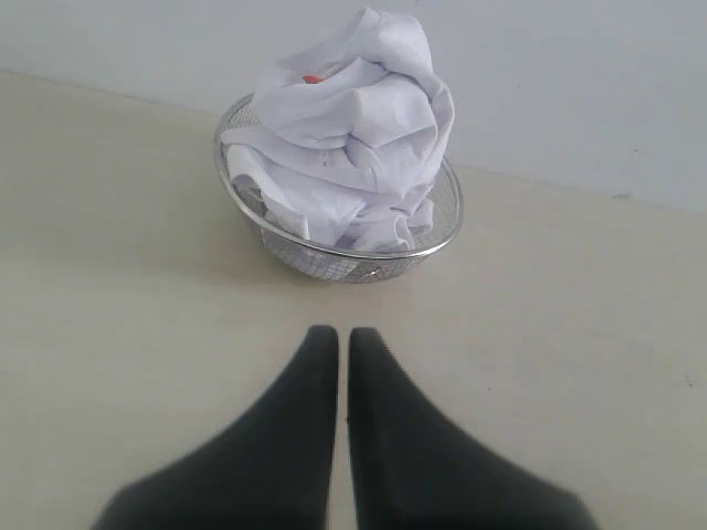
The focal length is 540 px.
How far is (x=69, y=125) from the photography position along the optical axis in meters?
0.565

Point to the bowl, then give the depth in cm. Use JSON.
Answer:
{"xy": [320, 258], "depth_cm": 37.6}

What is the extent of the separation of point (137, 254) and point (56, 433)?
0.159m

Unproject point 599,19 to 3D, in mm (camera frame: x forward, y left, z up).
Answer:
(568, -256, 229)

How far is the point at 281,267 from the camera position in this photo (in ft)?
1.423

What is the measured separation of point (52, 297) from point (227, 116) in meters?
0.217

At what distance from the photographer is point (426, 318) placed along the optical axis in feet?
1.346

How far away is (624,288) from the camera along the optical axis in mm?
507

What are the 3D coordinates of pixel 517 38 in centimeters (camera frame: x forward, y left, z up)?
(58.2, -17.7, 21.6)

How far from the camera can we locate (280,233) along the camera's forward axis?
1.204 ft

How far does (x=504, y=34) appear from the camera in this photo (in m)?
0.581

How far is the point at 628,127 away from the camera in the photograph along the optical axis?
0.638 meters

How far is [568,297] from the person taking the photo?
478mm

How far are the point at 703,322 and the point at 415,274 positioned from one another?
25.7cm

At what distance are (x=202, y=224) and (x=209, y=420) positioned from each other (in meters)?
0.199

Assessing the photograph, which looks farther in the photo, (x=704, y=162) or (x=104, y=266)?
(x=704, y=162)

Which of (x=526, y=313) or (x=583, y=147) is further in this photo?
(x=583, y=147)

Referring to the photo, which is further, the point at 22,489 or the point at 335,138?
the point at 335,138
